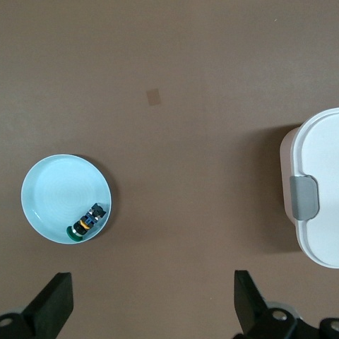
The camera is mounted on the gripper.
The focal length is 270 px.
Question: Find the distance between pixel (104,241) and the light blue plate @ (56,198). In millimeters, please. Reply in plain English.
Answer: The estimated distance from the light blue plate @ (56,198) to pixel (104,241) is 134 millimeters.

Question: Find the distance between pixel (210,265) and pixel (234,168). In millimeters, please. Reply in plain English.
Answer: The estimated distance from pixel (234,168) to pixel (210,265) is 209 millimeters.

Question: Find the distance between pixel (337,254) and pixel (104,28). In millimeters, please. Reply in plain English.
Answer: The estimated distance from pixel (104,28) to pixel (337,254) is 554 millimeters.

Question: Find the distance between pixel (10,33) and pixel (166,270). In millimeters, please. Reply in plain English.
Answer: The estimated distance from pixel (166,270) to pixel (10,33) is 567 millimeters.

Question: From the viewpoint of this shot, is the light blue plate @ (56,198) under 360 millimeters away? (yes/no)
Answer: No.

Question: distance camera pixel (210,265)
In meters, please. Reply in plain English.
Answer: The camera sees pixel (210,265) at a depth of 0.565 meters.

